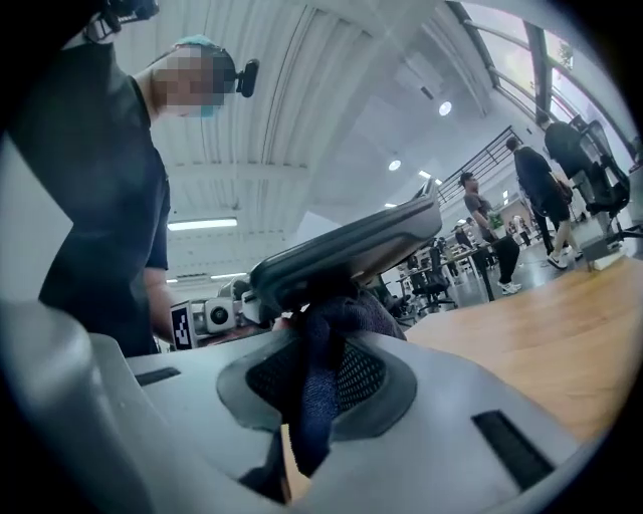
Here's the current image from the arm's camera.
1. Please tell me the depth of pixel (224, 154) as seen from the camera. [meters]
1.47 m
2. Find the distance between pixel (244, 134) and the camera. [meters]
1.34 m
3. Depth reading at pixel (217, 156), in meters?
1.45 m
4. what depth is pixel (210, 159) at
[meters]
1.44 m
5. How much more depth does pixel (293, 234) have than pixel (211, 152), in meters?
1.95 m
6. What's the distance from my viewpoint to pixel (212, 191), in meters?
1.90 m
